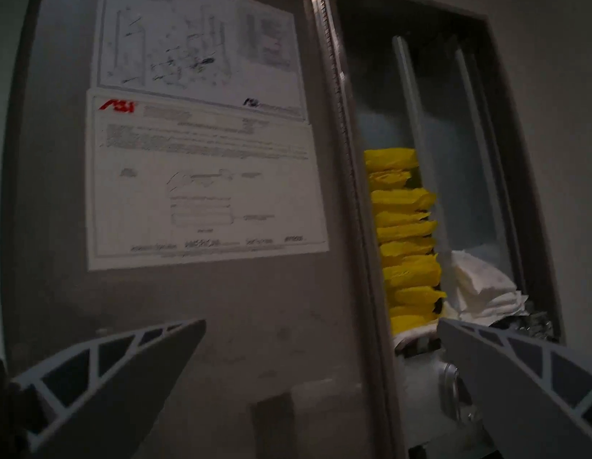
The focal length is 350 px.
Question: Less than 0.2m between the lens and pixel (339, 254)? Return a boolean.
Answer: false

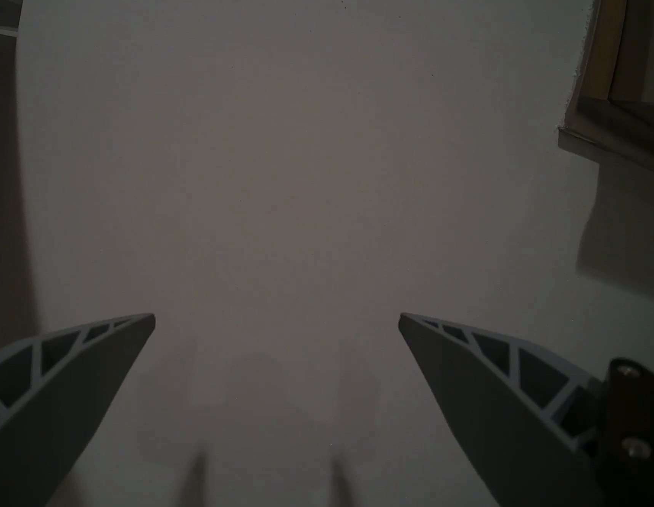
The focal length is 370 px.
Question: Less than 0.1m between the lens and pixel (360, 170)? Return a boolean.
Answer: false

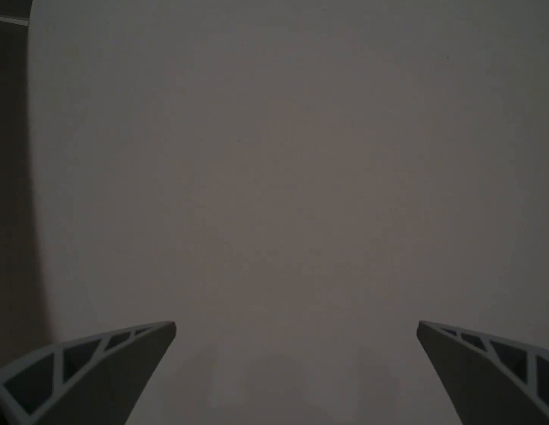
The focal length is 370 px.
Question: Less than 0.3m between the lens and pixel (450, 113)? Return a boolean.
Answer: true

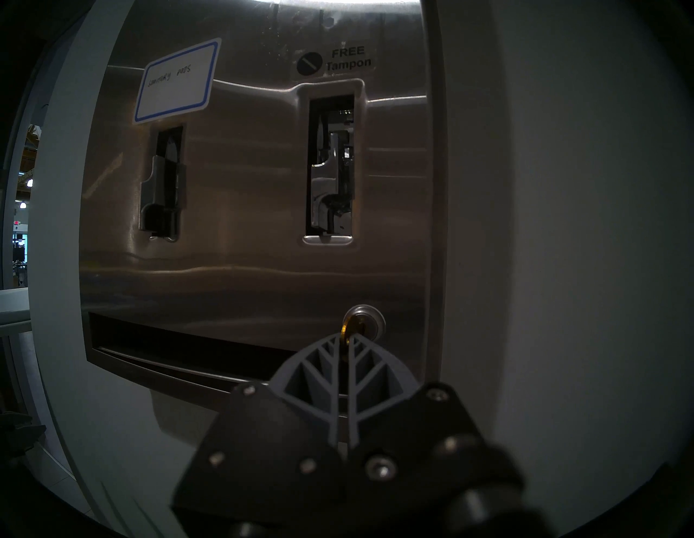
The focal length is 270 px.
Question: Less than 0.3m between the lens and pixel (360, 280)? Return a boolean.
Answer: true

